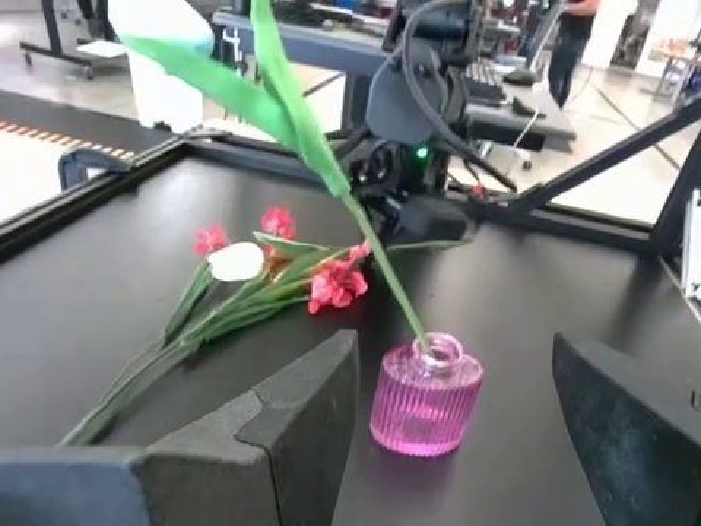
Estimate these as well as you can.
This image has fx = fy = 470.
Input: How far off are the gripper fingertips from the pink vase, in cm?
Output: 20.3 cm
